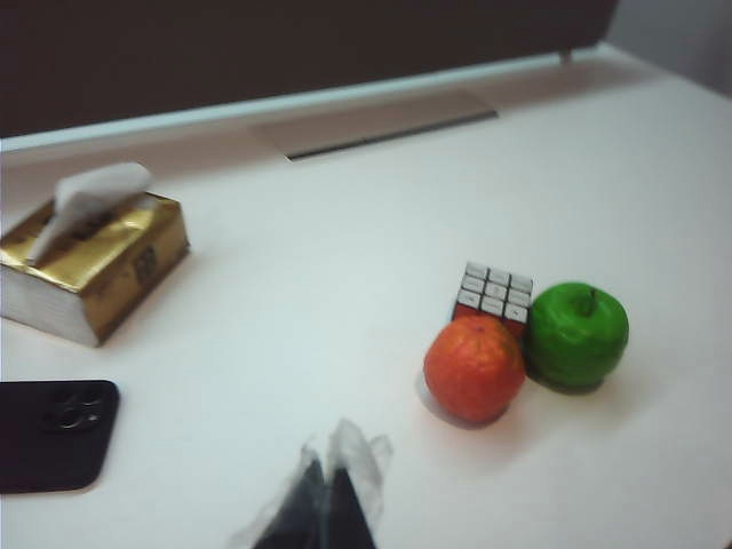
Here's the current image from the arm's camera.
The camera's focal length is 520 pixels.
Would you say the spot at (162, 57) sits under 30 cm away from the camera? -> no
